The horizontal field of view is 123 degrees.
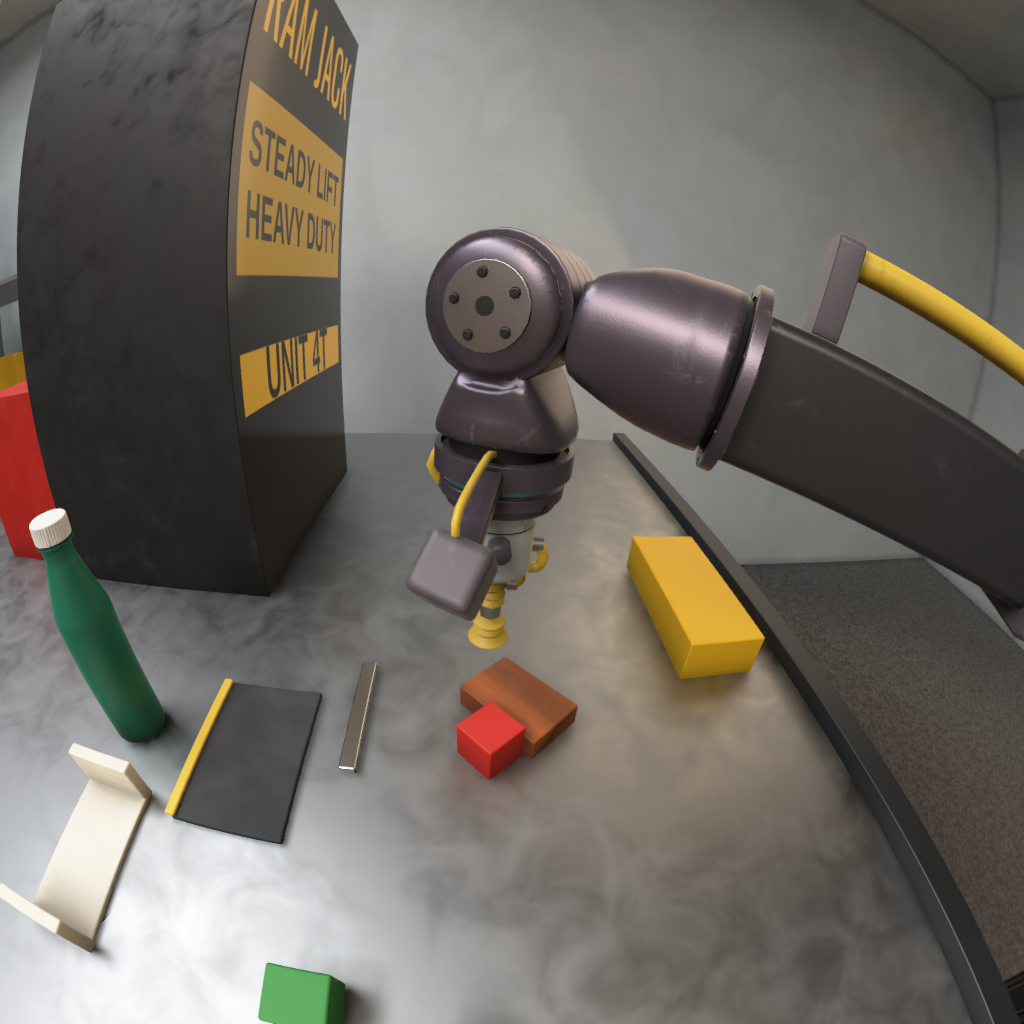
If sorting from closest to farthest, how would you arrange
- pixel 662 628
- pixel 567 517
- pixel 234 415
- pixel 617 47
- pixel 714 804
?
pixel 714 804 → pixel 234 415 → pixel 662 628 → pixel 567 517 → pixel 617 47

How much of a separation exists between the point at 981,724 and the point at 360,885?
2.375 meters

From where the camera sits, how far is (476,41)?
1.192m

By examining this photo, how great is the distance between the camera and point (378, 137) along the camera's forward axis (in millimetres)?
1362

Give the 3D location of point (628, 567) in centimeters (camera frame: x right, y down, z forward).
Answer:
(16.0, 7.6, 63.9)

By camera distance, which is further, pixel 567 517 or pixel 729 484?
pixel 729 484

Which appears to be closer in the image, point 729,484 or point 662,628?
point 662,628

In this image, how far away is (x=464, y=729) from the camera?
0.345 meters

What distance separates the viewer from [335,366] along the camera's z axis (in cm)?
77.3

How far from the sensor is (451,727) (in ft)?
1.281

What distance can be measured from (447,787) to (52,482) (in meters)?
0.639

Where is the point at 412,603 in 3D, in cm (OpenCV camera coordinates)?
(-11.8, 10.8, 54.9)

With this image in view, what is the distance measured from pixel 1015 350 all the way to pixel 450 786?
44.9 cm

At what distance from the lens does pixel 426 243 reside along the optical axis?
157.6 centimetres

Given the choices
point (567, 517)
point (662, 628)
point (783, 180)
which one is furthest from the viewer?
point (783, 180)

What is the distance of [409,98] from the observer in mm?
1296

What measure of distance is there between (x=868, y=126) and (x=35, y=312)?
9.806ft

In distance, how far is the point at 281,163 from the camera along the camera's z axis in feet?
1.370

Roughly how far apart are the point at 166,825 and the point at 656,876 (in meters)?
0.377

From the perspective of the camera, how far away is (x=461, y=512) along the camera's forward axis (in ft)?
0.511

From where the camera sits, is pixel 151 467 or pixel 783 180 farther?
pixel 783 180

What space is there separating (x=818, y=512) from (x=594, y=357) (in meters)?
2.625

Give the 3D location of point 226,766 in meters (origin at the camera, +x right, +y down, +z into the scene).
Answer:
(-0.238, 0.212, 0.309)
